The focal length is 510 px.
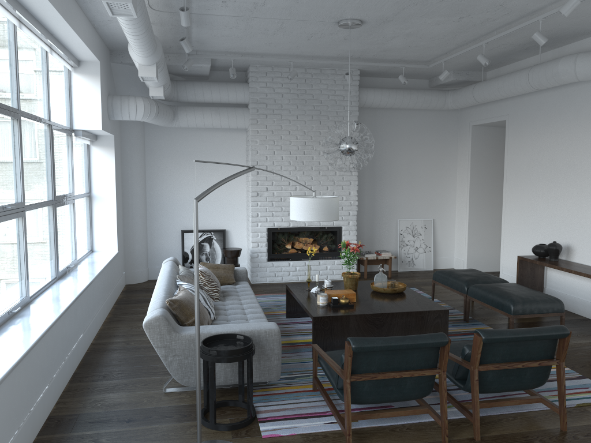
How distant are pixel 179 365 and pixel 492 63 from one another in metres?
6.07

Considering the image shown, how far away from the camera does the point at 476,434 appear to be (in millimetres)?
3218

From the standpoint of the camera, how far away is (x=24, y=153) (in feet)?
76.4

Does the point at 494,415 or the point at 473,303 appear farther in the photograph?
the point at 473,303

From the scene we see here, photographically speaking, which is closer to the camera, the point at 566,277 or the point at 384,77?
the point at 566,277

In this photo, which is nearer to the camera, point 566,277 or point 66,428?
point 66,428

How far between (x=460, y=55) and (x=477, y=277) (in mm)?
2981

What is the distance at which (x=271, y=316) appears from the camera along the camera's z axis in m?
5.91

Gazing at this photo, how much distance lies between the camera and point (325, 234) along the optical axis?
7.87 m

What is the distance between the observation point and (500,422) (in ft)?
11.3

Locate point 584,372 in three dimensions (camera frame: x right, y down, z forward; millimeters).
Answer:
(2435, 1277, 4315)

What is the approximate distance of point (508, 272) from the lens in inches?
293

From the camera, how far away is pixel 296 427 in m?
3.35

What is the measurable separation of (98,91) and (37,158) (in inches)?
793

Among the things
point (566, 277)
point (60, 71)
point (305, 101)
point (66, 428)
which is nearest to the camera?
point (66, 428)

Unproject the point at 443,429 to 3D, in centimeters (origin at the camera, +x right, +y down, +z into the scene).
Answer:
(92, 129, 318)

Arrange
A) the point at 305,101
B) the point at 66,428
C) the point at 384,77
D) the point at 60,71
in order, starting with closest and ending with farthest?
1. the point at 66,428
2. the point at 305,101
3. the point at 384,77
4. the point at 60,71

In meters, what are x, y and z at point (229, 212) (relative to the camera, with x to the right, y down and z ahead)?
(-1.04, -0.14, 8.13)

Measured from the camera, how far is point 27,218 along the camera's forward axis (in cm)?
2436

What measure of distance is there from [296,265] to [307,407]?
4.22 meters

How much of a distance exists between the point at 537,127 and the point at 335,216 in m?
3.92

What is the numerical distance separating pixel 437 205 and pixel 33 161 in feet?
69.3

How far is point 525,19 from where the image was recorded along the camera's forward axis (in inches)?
204
